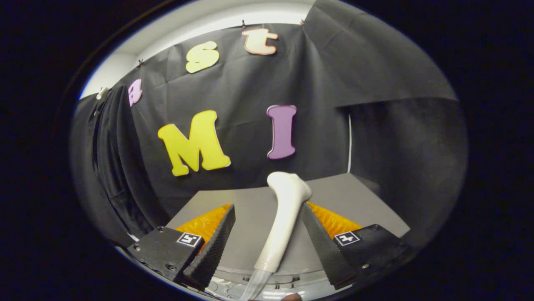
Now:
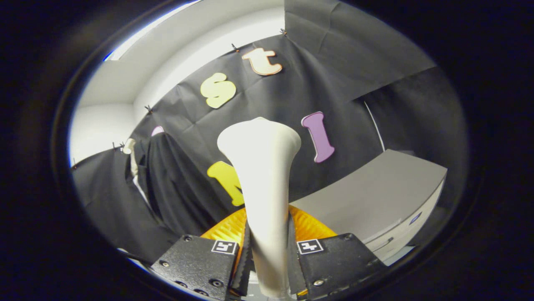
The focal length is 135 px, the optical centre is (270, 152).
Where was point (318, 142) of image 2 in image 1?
[278, 137]
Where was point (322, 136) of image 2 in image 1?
[285, 132]
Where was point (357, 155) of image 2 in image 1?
[315, 165]
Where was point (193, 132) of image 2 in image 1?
[162, 90]
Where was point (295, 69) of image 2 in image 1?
[290, 57]
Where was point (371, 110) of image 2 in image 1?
[352, 124]
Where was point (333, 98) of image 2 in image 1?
[315, 97]
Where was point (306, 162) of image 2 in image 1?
[258, 153]
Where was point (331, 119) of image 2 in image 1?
[304, 119]
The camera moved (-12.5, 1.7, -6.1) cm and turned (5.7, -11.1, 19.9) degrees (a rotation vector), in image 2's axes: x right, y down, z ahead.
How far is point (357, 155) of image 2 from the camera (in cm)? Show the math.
In image 1: (315, 165)
Lens distortion: too large to triangulate
Depth by eye: about 64.8 cm
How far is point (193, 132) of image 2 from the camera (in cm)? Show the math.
In image 1: (162, 90)
Lens distortion: too large to triangulate
Depth by eye: about 66.0 cm
